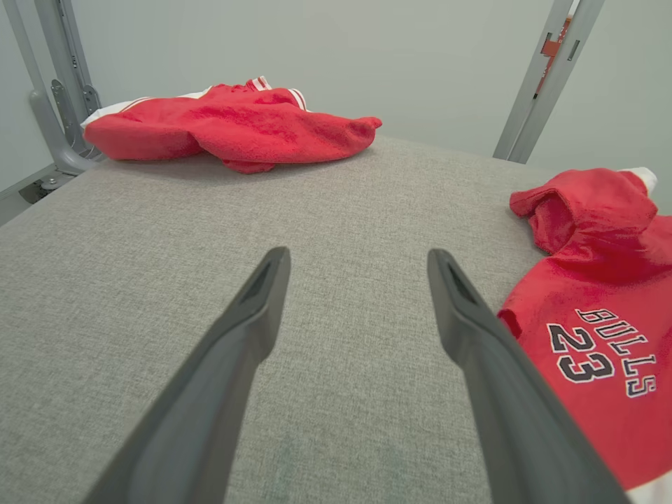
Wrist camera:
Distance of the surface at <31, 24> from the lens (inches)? about 27.3 inches
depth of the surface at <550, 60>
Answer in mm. about 597 millimeters
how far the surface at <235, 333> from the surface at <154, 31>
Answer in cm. about 88.0 centimeters
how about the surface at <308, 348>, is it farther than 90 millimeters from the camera yep
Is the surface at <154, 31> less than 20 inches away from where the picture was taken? nope
